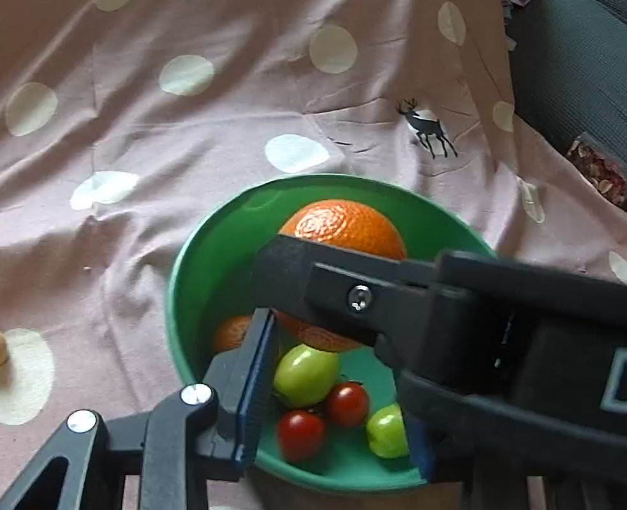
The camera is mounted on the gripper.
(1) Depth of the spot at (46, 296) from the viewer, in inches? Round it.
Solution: 9 in
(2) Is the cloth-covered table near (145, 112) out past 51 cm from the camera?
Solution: no
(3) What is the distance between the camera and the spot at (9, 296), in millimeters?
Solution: 225 mm
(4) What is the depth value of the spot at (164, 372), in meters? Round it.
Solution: 0.20 m
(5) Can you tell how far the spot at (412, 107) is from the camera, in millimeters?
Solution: 494 mm
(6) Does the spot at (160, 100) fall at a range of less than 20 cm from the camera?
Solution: no
